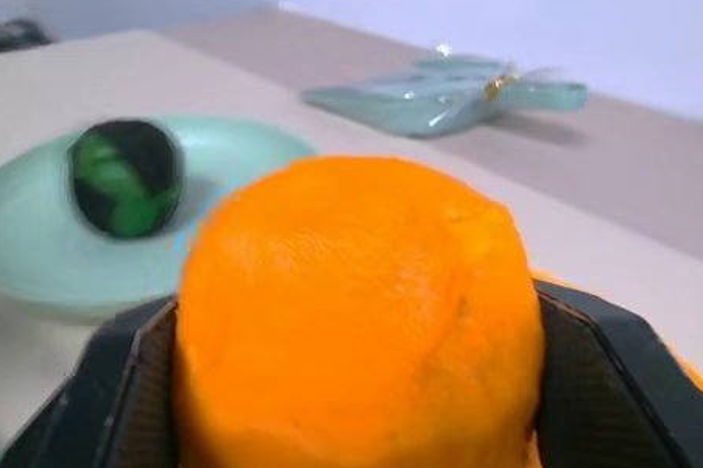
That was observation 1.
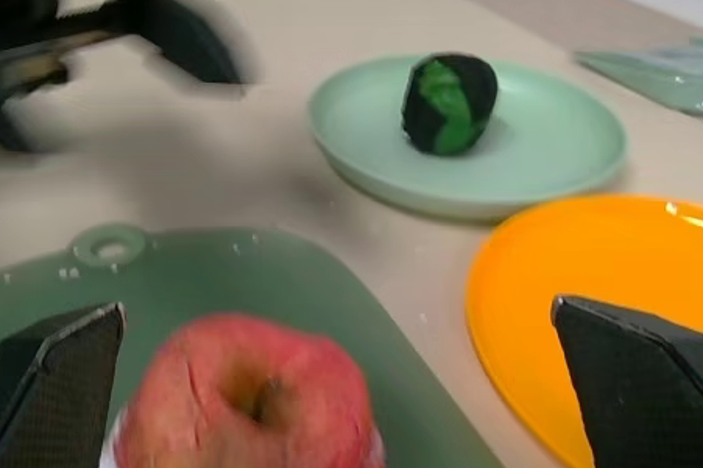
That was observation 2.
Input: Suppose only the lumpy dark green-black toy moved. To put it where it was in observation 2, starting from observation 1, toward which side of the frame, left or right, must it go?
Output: Right.
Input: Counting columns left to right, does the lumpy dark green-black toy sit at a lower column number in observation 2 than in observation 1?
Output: No.
